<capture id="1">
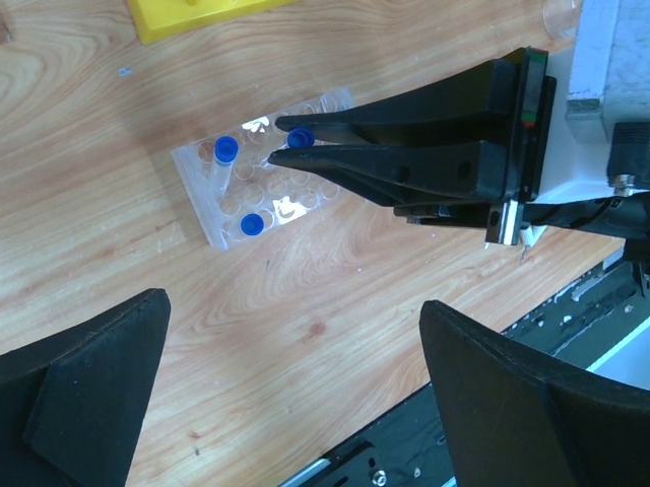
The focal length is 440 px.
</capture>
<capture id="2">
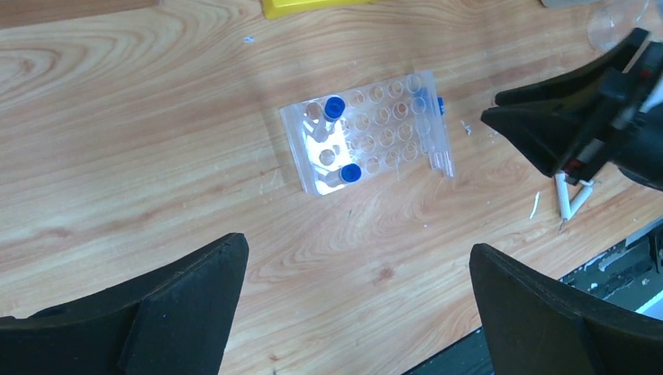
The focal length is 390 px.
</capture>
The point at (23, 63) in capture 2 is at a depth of 271 millimetres.
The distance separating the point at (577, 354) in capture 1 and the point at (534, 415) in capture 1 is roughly 546 millimetres.
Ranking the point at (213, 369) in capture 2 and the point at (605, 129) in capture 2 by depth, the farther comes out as the point at (605, 129) in capture 2.
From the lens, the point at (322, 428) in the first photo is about 395 millimetres away.
